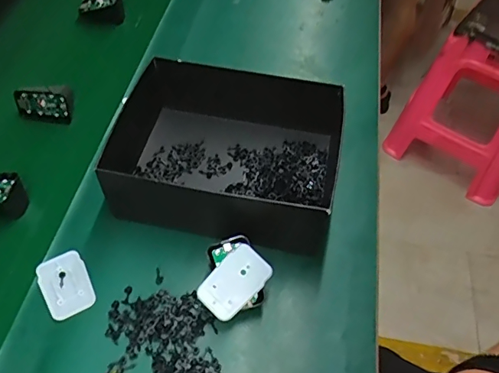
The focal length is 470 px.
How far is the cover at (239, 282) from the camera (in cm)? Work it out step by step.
Edges: (259, 255), (207, 309)
Real size ≈ 7.1 cm
Size in pixels = √((259 - 207)² + (309 - 255)²) = 75 px
Depth = focal length · real size / size in pixels = 470 · 7.1 / 75 = 44.5 cm
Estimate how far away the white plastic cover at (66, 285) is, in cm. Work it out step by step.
Edges: (54, 257), (78, 313)
Real size ≈ 6.1 cm
Size in pixels = √((78 - 54)² + (313 - 257)²) = 61 px
Depth = focal length · real size / size in pixels = 470 · 6.1 / 61 = 47.0 cm
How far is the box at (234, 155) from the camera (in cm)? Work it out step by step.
Edges: (107, 138), (336, 175)
Real size ≈ 26.3 cm
Size in pixels = √((336 - 107)² + (175 - 138)²) = 232 px
Depth = focal length · real size / size in pixels = 470 · 26.3 / 232 = 53.3 cm
